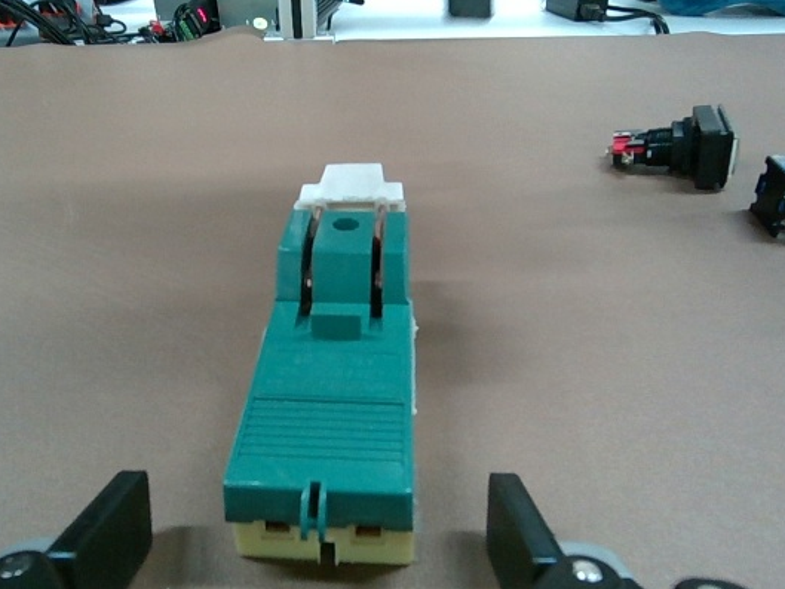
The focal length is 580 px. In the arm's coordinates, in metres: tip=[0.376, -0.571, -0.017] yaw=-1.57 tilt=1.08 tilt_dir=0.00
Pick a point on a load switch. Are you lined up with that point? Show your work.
Load switch: pixel (328, 402)
Where the gripper would land if lowered vertically: (317, 507)
Gap right in the picture ≈ 0.005 m
Gap up in the picture ≈ 0.003 m
Picture right, in the arm's axes = (cos(yaw), sin(yaw)) = (cos(-1.57), sin(-1.57)) = (0.001, -1.000)
Picture up, in the arm's axes = (-sin(yaw), cos(yaw)) = (1.000, 0.001)
Move = gap right * picture right + gap up * picture up = 0.005 * (0.001, -1.000) + 0.003 * (1.000, 0.001) = (0.003, -0.005) m
New position = tip + move = (0.376, -0.571) + (0.003, -0.005) = (0.379, -0.576) m
Length of the move = sqrt(0.003^2 + (-0.005)^2) = 0.006 m
Lined up (within 0.02 m)? 0.006 < 0.02, so yes
